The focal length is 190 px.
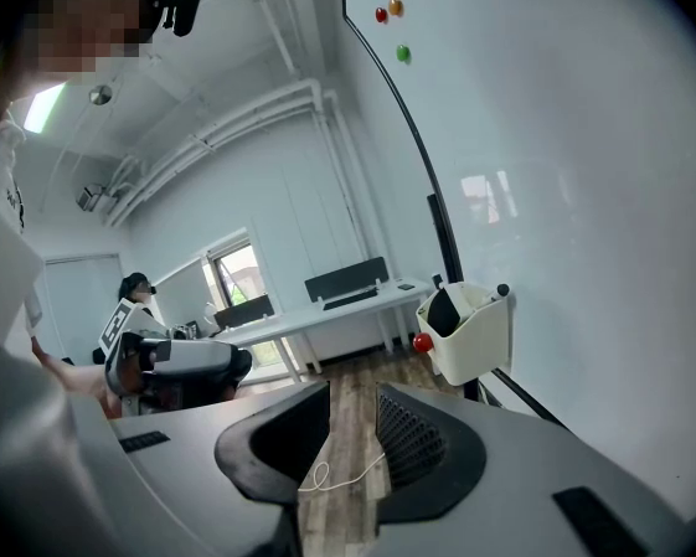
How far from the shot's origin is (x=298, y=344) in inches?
78.46

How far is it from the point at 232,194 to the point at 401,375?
8.443ft

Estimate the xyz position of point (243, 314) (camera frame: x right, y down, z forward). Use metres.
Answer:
(-1.165, 0.390, 1.924)

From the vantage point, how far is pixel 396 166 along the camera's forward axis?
139.3cm

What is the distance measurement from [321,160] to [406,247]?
4.142 feet

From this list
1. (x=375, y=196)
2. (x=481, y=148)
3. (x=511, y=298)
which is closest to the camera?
(x=481, y=148)

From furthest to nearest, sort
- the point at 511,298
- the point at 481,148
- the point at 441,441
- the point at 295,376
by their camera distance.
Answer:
the point at 295,376
the point at 511,298
the point at 481,148
the point at 441,441

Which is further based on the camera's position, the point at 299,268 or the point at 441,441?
the point at 299,268

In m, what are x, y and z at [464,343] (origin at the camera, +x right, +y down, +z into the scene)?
(0.142, 0.078, 0.196)

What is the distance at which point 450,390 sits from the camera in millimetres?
1092

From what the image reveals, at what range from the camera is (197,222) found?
6.355 feet

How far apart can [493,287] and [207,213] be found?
104.53 inches

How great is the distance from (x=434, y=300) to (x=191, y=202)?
2846 millimetres

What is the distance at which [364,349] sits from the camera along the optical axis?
1.99m

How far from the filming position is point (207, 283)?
211.3cm

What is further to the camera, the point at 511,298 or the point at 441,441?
the point at 511,298

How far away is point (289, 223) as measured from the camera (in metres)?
1.89

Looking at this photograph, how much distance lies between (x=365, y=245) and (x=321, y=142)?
3.993ft

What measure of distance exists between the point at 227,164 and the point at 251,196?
0.56 metres

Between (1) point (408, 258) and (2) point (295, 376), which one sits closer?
(2) point (295, 376)

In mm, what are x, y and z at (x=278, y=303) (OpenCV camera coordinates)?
(-752, 263, 1952)

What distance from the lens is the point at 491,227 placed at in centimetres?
19.2

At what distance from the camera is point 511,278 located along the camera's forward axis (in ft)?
0.58
